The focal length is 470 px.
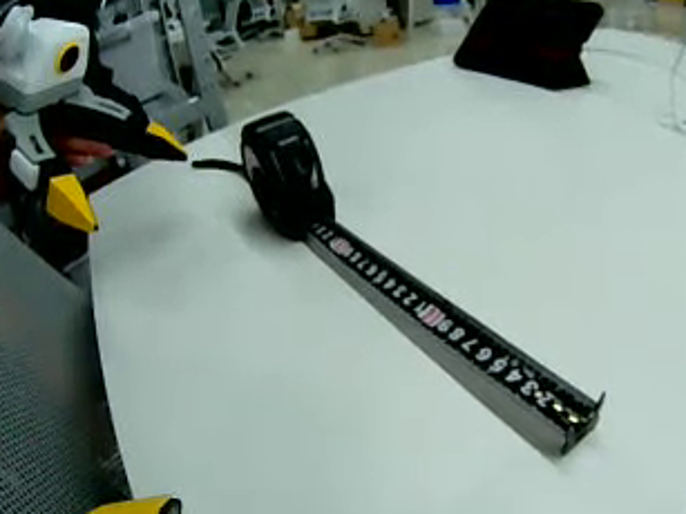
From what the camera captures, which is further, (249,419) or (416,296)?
(416,296)

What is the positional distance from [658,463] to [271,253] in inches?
10.92

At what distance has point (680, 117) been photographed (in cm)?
41.8

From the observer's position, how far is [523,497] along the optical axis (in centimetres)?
16.0

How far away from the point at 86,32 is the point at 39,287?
202mm

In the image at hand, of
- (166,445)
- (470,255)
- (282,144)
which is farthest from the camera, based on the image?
(282,144)

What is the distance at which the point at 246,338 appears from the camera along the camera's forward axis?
0.896 ft

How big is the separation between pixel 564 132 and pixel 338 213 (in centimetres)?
24.0

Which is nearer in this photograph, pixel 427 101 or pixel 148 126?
pixel 148 126

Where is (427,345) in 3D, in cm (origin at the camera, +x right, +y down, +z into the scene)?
(4.3, 4.6, 23.7)

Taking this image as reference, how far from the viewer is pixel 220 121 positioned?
1083 millimetres

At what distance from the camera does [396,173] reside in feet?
1.325

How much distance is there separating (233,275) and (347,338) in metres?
0.112

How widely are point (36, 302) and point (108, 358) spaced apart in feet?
0.298

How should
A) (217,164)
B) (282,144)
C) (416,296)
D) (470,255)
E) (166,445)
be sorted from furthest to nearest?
1. (217,164)
2. (282,144)
3. (470,255)
4. (416,296)
5. (166,445)

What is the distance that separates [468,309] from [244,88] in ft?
12.068

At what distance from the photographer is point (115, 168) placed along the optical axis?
941 mm

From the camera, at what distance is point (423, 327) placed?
0.785 ft

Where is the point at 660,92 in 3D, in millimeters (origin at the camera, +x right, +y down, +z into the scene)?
(402, -224, 490)

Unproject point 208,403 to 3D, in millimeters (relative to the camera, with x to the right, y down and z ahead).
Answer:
(-74, 76, 238)

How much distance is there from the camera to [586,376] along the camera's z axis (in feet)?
0.647

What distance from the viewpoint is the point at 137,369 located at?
272 millimetres

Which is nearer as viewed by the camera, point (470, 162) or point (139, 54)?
point (470, 162)
